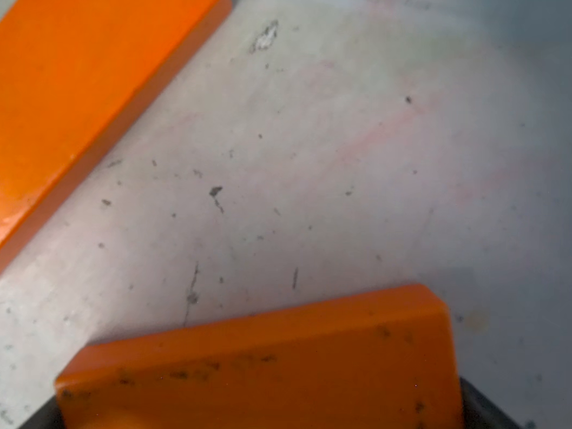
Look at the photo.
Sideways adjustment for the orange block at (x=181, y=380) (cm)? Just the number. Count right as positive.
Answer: -1.6
